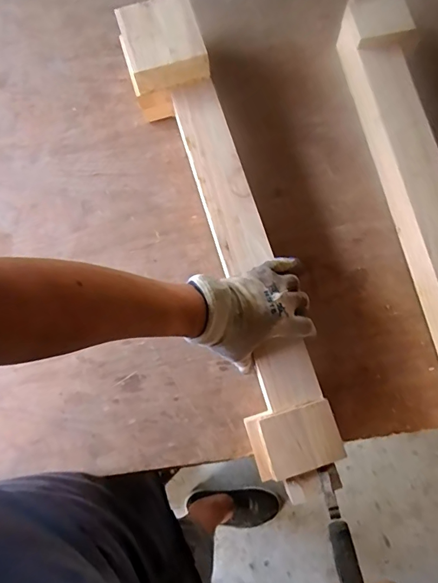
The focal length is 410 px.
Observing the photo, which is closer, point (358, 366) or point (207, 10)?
point (358, 366)

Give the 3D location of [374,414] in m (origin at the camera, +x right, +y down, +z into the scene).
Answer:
(0.211, 0.166, 0.561)

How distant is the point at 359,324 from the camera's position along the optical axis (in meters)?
0.59

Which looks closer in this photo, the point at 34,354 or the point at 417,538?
the point at 34,354

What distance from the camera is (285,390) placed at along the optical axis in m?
0.51

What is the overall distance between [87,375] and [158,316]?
241mm

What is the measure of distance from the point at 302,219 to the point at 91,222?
321mm

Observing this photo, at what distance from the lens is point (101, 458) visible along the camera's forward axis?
553 millimetres

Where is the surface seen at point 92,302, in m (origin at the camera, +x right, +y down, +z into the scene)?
(-0.103, 0.009, 0.341)

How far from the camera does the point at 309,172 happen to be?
2.027ft

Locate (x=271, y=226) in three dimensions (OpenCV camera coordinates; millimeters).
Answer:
(80, -98, 622)

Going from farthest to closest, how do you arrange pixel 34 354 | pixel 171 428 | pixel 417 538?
pixel 417 538
pixel 171 428
pixel 34 354

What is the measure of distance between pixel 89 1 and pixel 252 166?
39.7cm

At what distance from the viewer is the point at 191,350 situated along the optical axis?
583 mm

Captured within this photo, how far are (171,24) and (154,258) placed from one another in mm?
327

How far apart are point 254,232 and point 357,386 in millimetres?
257

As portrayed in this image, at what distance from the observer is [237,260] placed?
537 millimetres

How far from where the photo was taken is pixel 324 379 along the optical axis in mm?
581

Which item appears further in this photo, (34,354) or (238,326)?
(238,326)

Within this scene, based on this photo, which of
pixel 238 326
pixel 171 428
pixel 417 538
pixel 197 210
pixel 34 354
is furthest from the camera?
pixel 417 538

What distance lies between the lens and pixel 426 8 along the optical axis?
2.136ft

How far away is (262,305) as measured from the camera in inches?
18.82

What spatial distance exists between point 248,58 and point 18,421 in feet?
2.09
